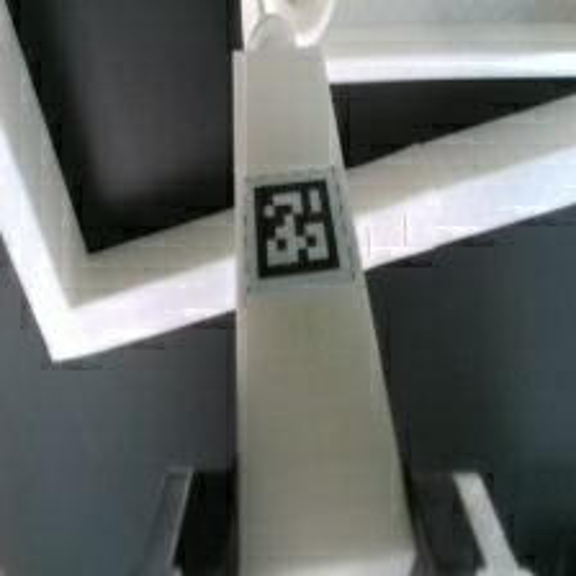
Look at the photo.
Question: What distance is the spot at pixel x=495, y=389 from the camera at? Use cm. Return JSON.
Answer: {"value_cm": 31.0}

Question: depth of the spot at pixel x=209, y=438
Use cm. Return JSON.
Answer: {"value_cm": 31.4}

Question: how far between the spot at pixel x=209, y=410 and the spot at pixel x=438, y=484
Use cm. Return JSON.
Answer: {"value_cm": 24.7}

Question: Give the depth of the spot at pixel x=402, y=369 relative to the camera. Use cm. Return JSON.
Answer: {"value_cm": 29.8}

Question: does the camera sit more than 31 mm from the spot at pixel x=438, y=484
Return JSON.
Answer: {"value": true}

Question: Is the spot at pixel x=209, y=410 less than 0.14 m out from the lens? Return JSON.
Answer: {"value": false}

